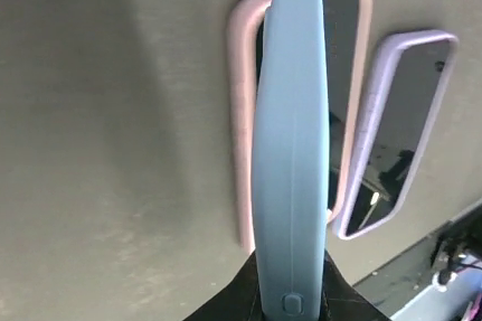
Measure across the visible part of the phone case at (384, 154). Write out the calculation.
Actual size ~ 15.5 cm
Edge pixels: (358, 235), (424, 30)
Apparent size = sqrt((424 - 358)**2 + (235 - 30)**2) = 215 px
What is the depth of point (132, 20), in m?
0.151
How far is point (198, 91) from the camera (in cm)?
18.5
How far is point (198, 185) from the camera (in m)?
0.213
